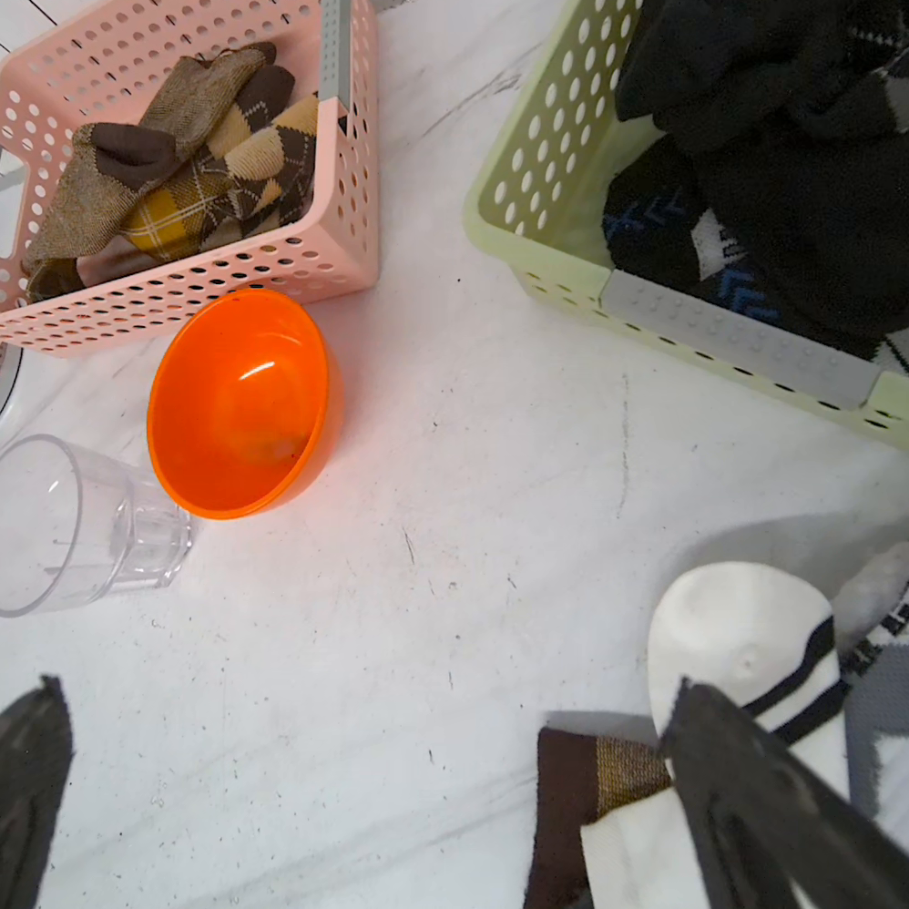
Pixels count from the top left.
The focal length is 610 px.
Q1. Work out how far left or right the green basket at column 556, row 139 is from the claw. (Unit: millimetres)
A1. Roughly 84 mm right for the green basket at column 556, row 139.

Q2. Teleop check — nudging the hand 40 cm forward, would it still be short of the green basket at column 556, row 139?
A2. Nope.

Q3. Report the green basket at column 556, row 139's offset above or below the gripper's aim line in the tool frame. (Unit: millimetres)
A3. For the arm to point straight at the green basket at column 556, row 139, its up/down shift in the end effector's frame is 53 mm up.

